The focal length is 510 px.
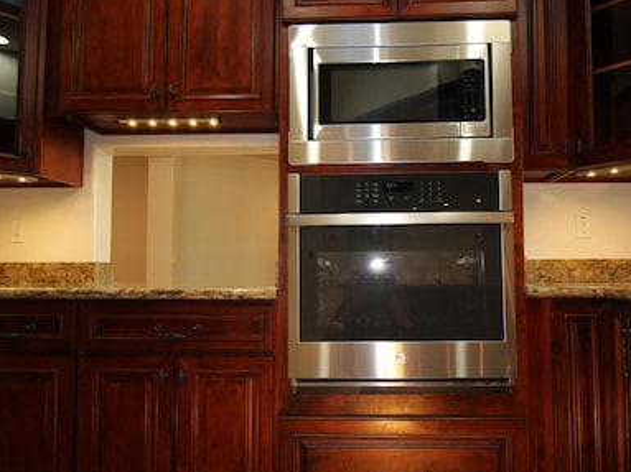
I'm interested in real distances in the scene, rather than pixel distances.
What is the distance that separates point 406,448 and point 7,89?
6.92ft

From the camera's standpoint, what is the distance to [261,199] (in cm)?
543

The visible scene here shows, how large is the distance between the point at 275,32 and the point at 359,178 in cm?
76

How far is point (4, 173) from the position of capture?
2.24 m

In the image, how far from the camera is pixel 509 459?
1664 millimetres

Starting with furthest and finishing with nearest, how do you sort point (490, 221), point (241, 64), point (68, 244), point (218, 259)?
1. point (218, 259)
2. point (68, 244)
3. point (241, 64)
4. point (490, 221)

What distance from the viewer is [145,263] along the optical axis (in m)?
5.36

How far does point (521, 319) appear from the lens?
5.56 ft

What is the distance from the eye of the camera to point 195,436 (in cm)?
178

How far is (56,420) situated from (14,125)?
1213 mm

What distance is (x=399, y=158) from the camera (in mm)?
1764

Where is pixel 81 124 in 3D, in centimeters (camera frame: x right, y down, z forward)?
(-106, -51, 243)

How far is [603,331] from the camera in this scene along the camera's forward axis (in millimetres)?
1666

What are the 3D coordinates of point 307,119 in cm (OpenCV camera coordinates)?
(-2, -41, 182)

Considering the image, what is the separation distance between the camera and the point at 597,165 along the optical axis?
6.45 feet

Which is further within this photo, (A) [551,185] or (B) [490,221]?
(A) [551,185]

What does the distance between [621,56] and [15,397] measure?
101 inches

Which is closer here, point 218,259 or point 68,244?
point 68,244

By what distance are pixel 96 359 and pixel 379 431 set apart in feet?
3.33

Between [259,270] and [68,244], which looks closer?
[68,244]

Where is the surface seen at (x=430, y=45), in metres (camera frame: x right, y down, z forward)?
(0.41, -0.68, 1.79)

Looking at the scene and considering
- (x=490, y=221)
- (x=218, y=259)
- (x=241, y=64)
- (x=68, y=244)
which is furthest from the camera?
(x=218, y=259)

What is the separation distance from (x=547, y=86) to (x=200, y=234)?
3.95 meters
